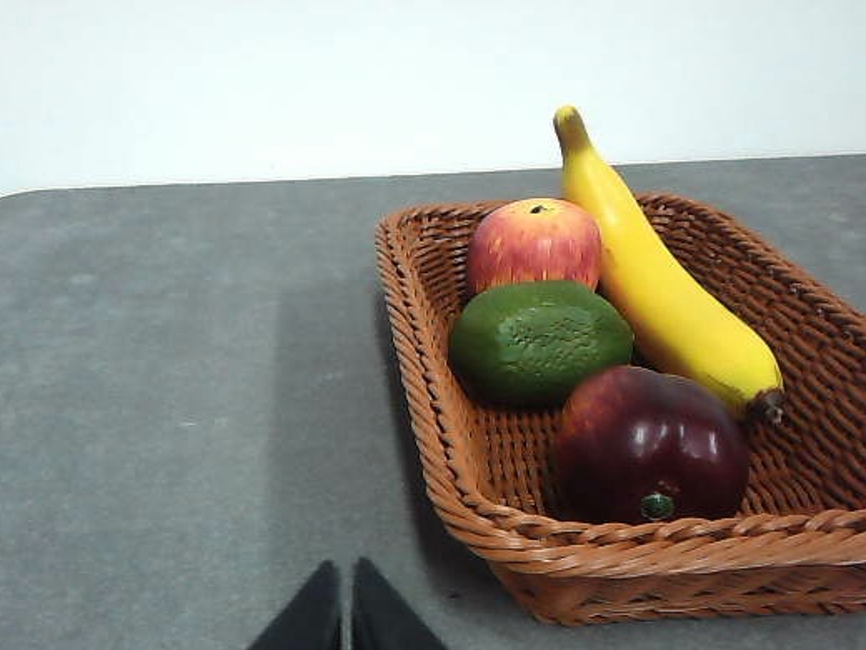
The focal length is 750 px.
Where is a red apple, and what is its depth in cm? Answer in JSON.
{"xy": [535, 245], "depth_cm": 36.9}
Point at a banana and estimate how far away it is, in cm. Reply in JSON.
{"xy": [660, 284], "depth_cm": 36.9}
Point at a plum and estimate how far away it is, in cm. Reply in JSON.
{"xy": [650, 444], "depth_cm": 25.4}
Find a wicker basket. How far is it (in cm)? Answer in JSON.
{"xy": [585, 559], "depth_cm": 20.8}
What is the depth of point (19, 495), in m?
0.328
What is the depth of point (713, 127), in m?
0.700
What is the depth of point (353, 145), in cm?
68.9
